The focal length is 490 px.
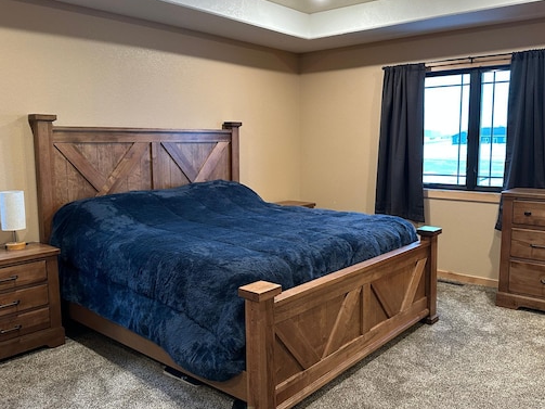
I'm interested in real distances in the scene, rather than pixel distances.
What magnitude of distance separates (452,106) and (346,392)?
314 cm

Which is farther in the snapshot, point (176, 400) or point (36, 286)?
point (36, 286)

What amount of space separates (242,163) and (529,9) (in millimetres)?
2942

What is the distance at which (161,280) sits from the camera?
8.52 ft

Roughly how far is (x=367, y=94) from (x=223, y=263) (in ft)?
10.8

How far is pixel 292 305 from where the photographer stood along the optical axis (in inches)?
93.0

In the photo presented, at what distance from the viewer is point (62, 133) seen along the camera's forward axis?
3.62 m

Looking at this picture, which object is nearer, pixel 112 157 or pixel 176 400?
pixel 176 400

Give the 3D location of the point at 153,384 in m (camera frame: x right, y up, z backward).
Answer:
(-0.67, -1.01, -2.76)

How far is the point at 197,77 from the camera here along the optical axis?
4.60 metres

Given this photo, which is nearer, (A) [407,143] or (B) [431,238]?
(B) [431,238]

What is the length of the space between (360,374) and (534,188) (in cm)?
243

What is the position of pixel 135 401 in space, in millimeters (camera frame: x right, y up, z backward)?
(-713, -1032, -2578)

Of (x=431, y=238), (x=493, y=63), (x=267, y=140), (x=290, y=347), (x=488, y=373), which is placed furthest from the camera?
(x=267, y=140)

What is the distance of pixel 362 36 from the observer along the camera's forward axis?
4.68 m

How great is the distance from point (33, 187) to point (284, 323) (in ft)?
7.39

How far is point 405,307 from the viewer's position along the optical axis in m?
3.33

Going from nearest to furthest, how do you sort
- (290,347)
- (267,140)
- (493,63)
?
1. (290,347)
2. (493,63)
3. (267,140)

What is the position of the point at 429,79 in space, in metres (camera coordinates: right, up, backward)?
(1.57, 1.24, -4.77)

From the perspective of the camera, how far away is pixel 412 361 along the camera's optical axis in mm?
2978

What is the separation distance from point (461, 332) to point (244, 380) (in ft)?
6.14

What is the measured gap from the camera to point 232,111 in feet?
16.3

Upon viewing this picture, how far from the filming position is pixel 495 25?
13.9 feet
